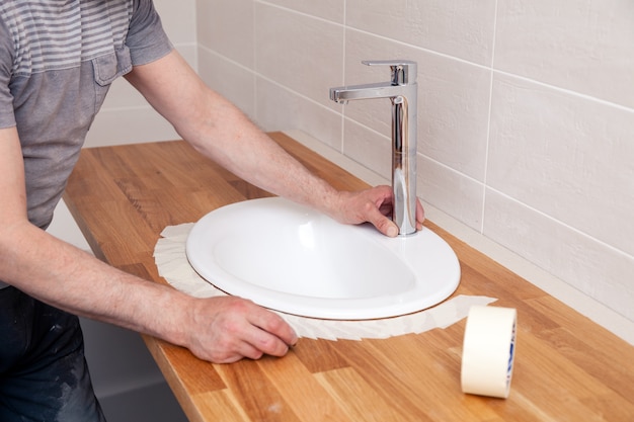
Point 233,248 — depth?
Approximately 235.5cm.
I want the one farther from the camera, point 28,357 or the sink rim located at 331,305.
Point 28,357.
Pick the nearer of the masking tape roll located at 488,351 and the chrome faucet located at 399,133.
The masking tape roll.
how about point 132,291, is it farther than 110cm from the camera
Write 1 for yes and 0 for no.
1
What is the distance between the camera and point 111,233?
Approximately 236.7cm.
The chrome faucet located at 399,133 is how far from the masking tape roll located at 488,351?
Approximately 57.6cm.
